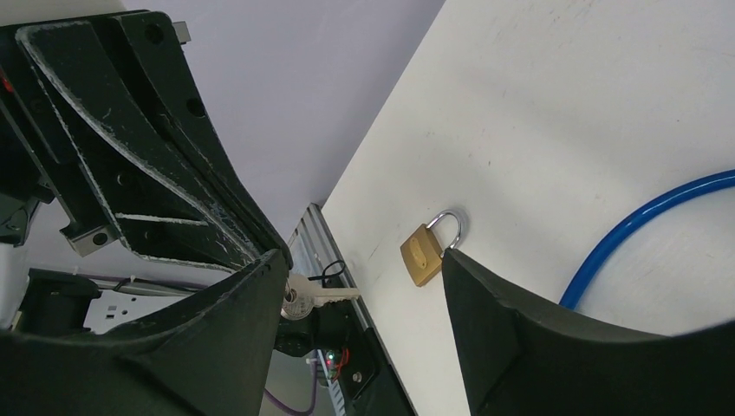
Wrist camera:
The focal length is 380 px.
Question: How far back from the lens is the point at (69, 289)?
Answer: roughly 0.412 m

Question: Are the camera and the point at (334, 90) separated by more than 0.3 m?
Answer: yep

Question: Say the depth of the point at (211, 255).
Answer: roughly 0.165 m

Question: How far away does the point at (331, 268) sit from the point where this was shot?
Answer: roughly 0.662 m

Question: the depth at the point at (267, 227)?
Answer: roughly 0.157 m

Question: the depth at the point at (140, 55)?
Answer: roughly 0.152 m

Question: How far off is the point at (143, 29) from whoever took this picture?
Answer: roughly 0.154 m

